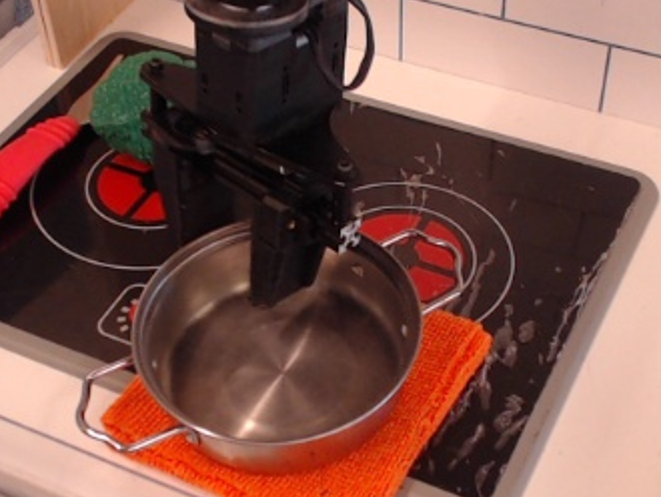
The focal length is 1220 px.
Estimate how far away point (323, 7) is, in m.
0.394
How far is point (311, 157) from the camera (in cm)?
39.4
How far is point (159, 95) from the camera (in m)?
0.438
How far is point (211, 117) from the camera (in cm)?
40.7
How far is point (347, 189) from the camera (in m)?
0.391
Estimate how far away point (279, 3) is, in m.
0.377
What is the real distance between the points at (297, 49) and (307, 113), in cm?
2.7
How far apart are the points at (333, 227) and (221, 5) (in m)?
0.079
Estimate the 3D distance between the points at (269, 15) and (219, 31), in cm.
1.6
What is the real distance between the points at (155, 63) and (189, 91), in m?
0.024
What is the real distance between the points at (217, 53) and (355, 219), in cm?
6.9
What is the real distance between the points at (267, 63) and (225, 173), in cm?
5.3
